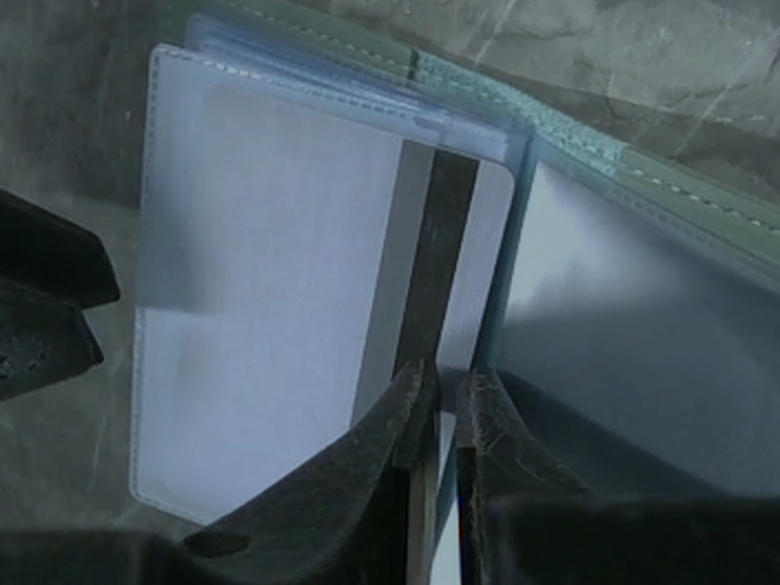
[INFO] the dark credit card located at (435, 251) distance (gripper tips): 2 centimetres
